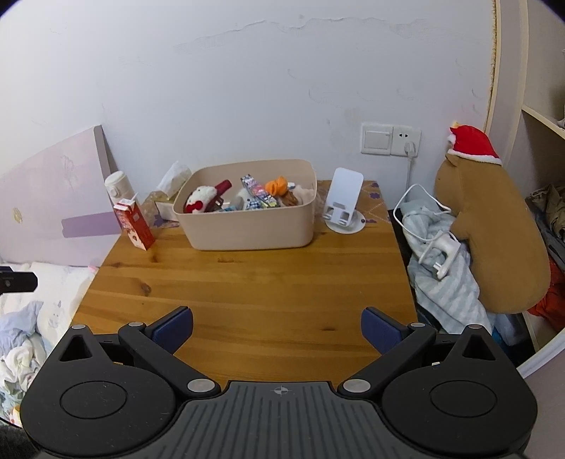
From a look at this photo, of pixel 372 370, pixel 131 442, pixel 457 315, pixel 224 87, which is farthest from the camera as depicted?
pixel 224 87

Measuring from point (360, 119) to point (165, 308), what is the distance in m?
0.56

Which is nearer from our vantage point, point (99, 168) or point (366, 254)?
point (366, 254)

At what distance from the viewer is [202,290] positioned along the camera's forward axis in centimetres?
42.7

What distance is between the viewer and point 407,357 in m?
0.07

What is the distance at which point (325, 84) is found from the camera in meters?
0.49

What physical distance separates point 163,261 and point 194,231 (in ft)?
0.39

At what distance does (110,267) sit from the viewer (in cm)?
49.1

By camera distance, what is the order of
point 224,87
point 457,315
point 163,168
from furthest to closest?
1. point 163,168
2. point 224,87
3. point 457,315

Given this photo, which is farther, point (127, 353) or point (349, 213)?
point (349, 213)

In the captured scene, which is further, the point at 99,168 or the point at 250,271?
the point at 99,168

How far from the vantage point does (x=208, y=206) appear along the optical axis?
0.46m

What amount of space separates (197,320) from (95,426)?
37.4 cm

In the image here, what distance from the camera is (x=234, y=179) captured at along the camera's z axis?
55.7cm

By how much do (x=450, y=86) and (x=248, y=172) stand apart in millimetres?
549

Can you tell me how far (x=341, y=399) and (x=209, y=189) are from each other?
0.45m

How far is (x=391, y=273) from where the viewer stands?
1.355ft

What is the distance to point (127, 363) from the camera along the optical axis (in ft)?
0.24

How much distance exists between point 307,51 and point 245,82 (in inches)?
5.97

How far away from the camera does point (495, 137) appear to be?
0.51 metres

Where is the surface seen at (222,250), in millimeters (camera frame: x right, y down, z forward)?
(-120, 7, 488)

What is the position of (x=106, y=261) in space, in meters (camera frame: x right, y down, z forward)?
(-0.419, 0.035, 0.506)

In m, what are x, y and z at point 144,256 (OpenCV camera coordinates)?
(-0.304, 0.021, 0.505)
